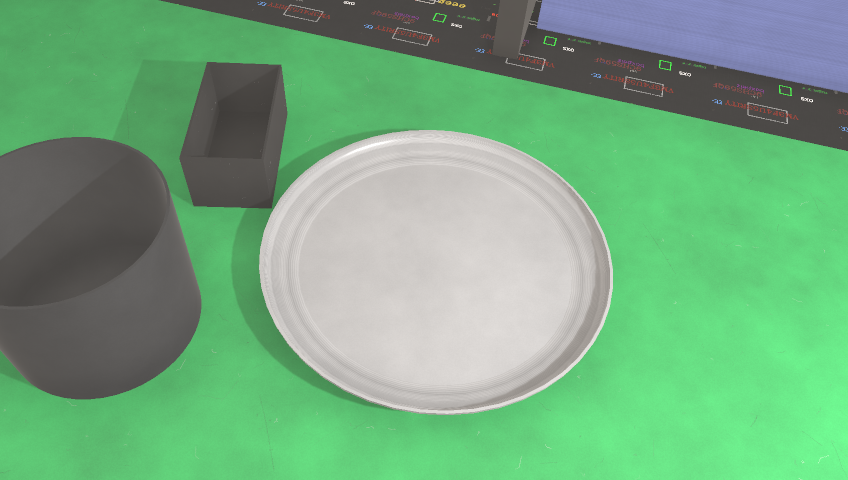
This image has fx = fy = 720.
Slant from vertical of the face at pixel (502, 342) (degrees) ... 90°
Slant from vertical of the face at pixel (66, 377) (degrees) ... 1°
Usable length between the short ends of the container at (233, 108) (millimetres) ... 101 millimeters
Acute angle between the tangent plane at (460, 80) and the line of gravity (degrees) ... 90°
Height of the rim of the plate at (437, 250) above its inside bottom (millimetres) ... 14 millimeters
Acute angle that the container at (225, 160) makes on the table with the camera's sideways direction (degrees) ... 90°
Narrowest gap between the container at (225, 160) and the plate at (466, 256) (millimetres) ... 10 millimeters
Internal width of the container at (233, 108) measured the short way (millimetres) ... 54 millimeters
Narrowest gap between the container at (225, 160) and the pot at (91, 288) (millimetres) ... 43 millimeters
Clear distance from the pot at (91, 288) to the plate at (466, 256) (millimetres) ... 40 millimeters
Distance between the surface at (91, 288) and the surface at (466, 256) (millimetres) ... 253 millimeters
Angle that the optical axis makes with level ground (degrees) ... 51°
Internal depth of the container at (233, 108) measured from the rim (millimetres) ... 48 millimeters
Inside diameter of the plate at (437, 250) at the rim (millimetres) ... 236 millimeters
